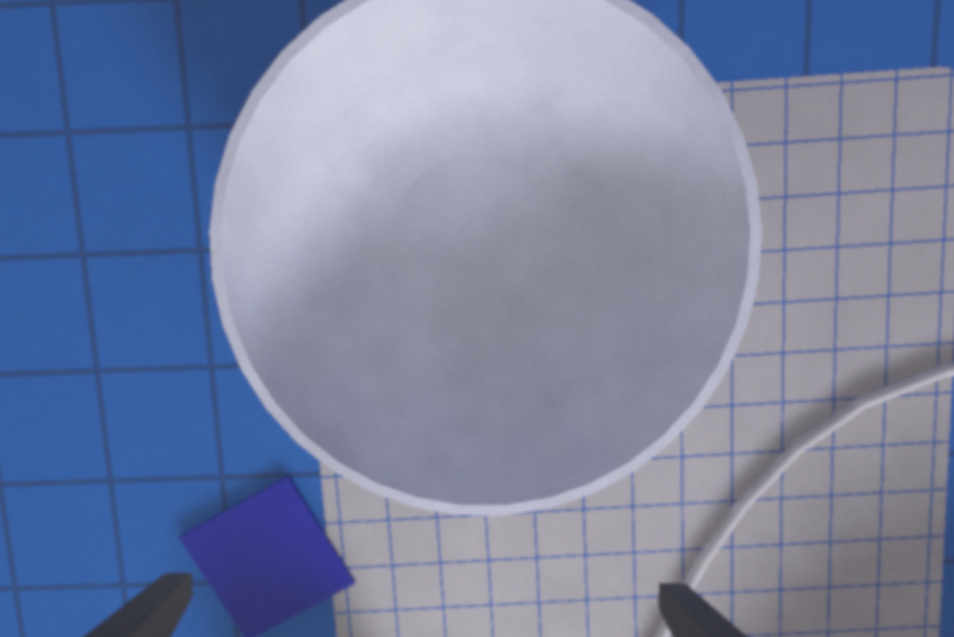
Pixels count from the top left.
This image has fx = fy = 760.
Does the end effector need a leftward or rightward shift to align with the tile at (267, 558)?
Going by the photo, left.
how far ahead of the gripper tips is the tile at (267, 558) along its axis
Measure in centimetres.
Around 14.8 centimetres forward.
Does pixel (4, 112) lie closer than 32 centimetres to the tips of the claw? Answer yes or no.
yes
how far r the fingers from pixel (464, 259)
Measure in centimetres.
Something like 15.0 centimetres.
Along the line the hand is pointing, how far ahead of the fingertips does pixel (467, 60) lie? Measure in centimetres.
12.5 centimetres from the fingertips.
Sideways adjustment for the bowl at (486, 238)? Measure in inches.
From here, 0.7 inches right.
